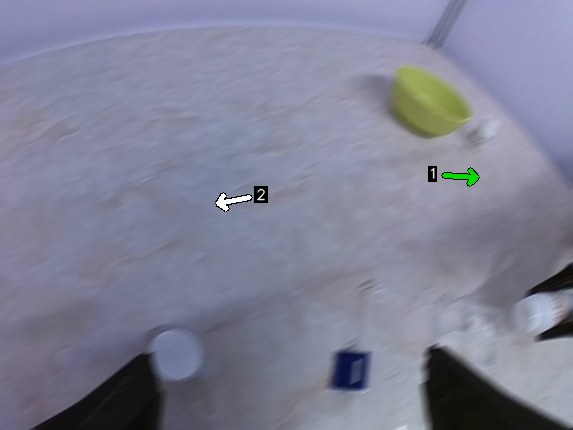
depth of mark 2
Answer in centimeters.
From where the picture was taken, mark 2 is about 23.3 centimeters away.

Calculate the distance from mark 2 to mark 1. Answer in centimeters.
A string stretched from mark 2 to mark 1 would measure 31.7 centimeters.

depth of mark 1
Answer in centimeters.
In this image, the depth of mark 1 is roughly 35.1 centimeters.

